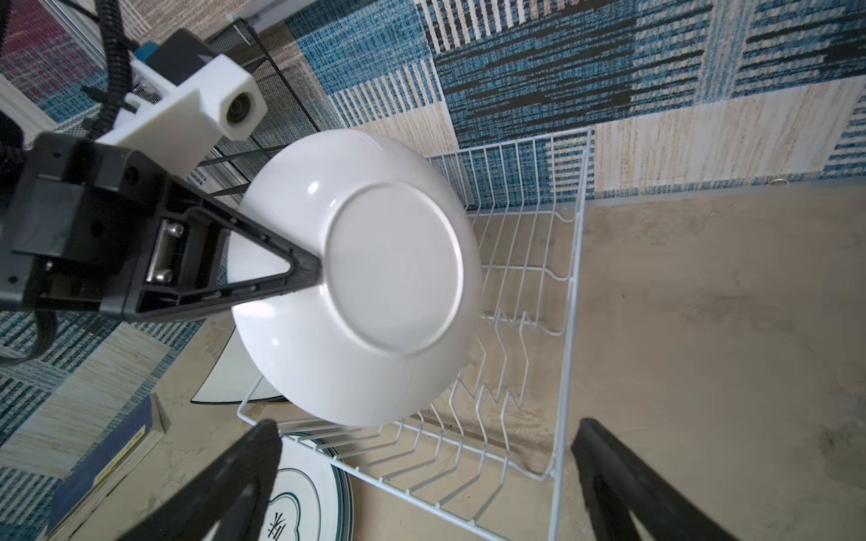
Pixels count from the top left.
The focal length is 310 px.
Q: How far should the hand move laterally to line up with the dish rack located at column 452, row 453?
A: right 3.0 cm
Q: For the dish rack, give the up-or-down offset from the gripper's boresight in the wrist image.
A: down 23.8 cm
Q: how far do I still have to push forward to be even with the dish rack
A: 15.3 cm
